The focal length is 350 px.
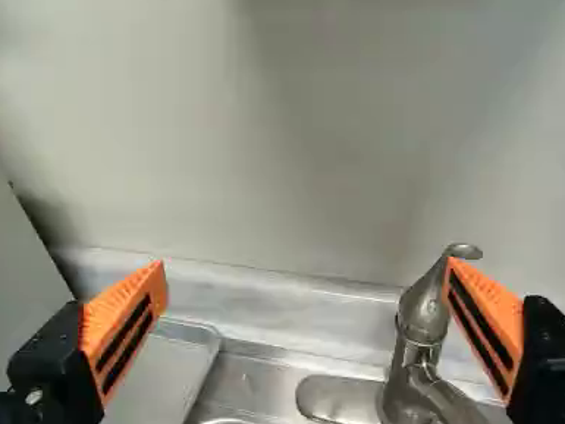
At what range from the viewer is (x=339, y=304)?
47.1 centimetres

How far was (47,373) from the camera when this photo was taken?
11.1 centimetres

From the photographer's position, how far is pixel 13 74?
0.425 metres

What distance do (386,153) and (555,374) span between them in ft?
0.901

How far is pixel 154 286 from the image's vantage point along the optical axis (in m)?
0.177

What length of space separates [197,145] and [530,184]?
36.1 centimetres

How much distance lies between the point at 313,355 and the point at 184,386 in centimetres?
17.3

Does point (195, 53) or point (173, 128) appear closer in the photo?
point (195, 53)

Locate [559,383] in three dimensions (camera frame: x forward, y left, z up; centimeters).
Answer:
(10.5, -8.5, -5.3)

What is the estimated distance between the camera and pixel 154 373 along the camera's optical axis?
1.640 ft

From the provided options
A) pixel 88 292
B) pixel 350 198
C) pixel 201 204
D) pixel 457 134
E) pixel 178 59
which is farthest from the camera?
pixel 88 292

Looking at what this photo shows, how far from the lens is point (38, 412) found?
0.105 m

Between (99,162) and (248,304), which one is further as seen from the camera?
(248,304)

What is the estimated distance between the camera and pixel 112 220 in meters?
0.531

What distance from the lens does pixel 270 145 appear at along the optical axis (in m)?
0.389

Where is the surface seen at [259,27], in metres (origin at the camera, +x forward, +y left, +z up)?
(0.320, 0.022, 0.173)

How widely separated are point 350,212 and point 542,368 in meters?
0.309

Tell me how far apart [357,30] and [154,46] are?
0.207 m

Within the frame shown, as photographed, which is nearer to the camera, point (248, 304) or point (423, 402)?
point (423, 402)

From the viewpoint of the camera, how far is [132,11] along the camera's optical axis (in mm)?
343

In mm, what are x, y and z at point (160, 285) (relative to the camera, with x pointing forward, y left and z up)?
(188, 62, -38)

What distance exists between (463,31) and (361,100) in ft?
0.336

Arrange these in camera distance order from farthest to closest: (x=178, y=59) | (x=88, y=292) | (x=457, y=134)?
(x=88, y=292) → (x=178, y=59) → (x=457, y=134)
